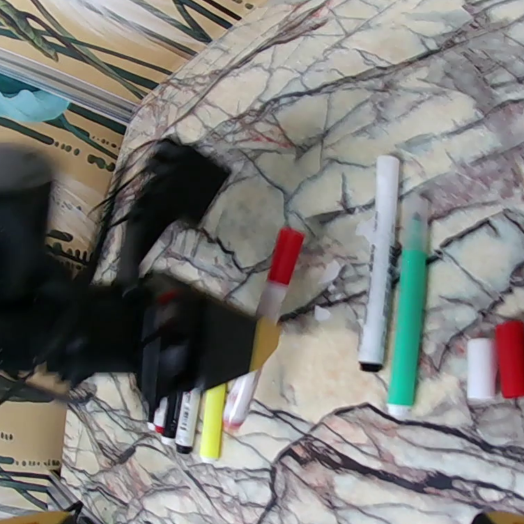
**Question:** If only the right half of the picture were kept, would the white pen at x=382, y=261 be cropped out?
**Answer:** no

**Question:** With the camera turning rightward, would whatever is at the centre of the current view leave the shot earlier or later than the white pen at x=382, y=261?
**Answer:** earlier

